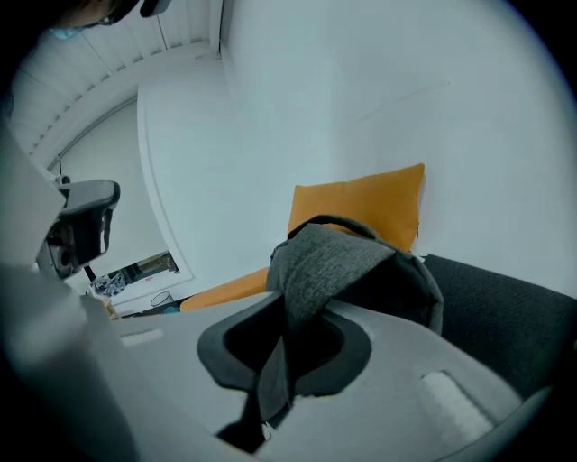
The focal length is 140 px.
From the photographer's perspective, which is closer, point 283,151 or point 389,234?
point 389,234

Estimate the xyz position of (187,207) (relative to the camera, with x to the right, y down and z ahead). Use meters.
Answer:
(-0.892, -0.194, 1.022)

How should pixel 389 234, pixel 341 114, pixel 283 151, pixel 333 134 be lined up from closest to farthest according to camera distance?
1. pixel 389 234
2. pixel 341 114
3. pixel 333 134
4. pixel 283 151

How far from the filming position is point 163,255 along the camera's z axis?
111.5 cm

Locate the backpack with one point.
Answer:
[397,290]

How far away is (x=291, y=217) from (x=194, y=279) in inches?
51.00

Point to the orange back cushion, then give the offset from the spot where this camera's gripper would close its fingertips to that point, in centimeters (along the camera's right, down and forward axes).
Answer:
(361,203), offset (14.4, -10.3, 13.7)

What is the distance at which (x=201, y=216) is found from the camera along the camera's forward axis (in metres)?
1.079

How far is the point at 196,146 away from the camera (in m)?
0.933

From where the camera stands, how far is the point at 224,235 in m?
1.185

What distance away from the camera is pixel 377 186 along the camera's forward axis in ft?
0.723

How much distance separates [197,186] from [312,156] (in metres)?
1.057

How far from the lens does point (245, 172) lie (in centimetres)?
113.4

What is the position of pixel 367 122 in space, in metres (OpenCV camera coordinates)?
(0.167, -0.230, 0.225)

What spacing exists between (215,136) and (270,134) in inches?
27.42

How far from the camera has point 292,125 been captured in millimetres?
458

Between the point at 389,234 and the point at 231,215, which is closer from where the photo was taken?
the point at 389,234

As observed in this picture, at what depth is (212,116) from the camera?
0.911 metres

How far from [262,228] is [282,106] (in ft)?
3.313
